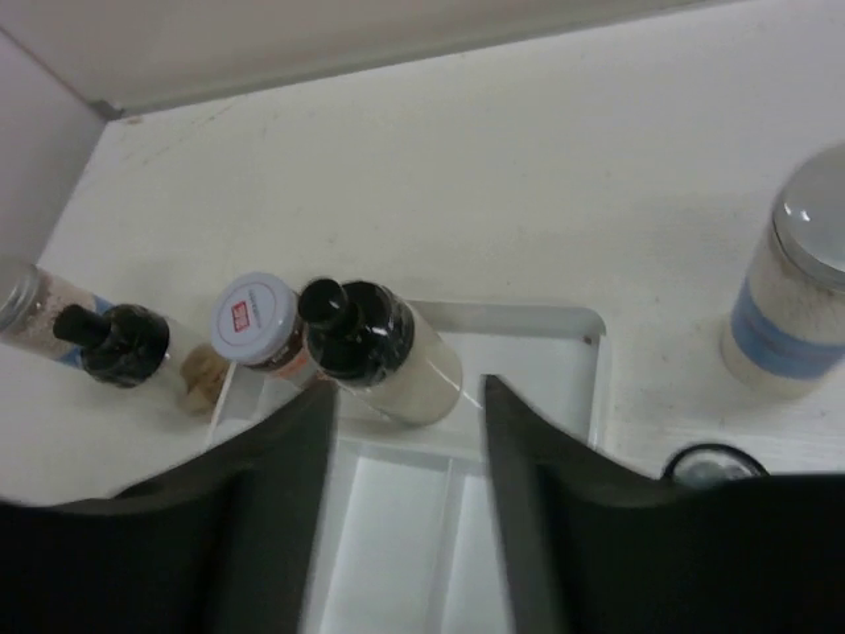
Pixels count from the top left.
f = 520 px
- TCP to the blue label at column 784, row 355 along tool axis: 2.4 inches
- the white-lidded jar at column 256, row 324 offset from fingertips along pointing direction: 5.1 inches
- TCP lateral offset to the bottle at column 367, row 340: left: 1.0 inches
- remaining stroke from the gripper tips to the bottle at column 367, row 340: 3.4 inches
